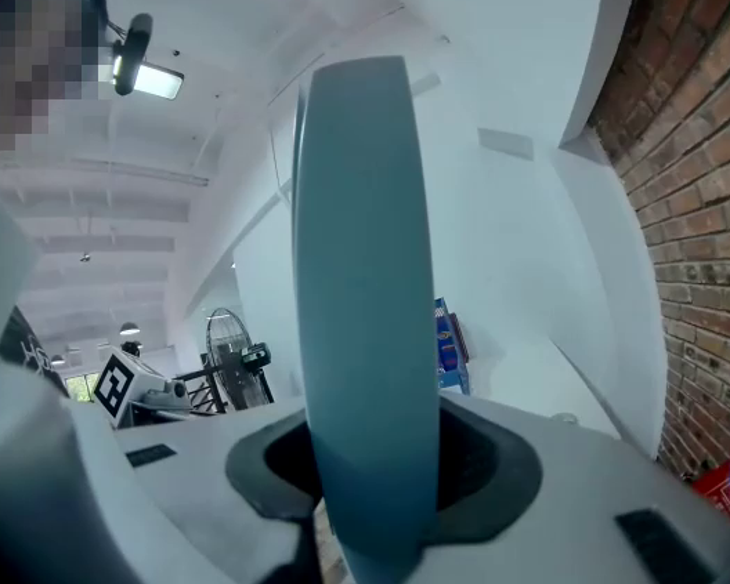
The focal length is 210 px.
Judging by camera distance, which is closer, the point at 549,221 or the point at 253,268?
the point at 549,221

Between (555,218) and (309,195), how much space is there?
0.936 metres

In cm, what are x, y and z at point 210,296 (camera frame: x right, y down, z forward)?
(-250.6, 9.2, 305.2)

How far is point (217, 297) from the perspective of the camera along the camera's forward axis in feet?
10.100

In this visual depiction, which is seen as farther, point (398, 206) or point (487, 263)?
point (487, 263)

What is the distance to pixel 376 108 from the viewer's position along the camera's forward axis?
67 mm

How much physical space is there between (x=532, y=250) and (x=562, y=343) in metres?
0.390

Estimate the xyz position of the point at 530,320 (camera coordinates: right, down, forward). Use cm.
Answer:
(64.5, 12.4, 67.4)

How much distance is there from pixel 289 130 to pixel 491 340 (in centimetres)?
195.5

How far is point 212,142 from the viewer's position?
2.006 meters

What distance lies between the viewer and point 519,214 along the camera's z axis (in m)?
0.661

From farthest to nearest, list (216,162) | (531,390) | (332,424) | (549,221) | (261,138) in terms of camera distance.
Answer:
(216,162) > (261,138) > (549,221) > (531,390) > (332,424)

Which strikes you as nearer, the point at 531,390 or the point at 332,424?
the point at 332,424

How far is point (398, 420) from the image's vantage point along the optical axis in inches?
2.52

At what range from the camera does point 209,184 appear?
239.1cm

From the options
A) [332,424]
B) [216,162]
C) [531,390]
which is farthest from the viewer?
[216,162]

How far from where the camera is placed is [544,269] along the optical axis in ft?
2.063

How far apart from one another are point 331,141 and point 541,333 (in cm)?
94.0

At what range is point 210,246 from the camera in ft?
7.578

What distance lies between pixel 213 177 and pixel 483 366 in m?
3.464

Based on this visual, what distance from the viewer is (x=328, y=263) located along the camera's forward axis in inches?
2.51

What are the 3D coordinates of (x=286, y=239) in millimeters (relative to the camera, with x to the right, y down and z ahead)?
(-577, -378, 1475)

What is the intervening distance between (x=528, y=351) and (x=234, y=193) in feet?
8.687
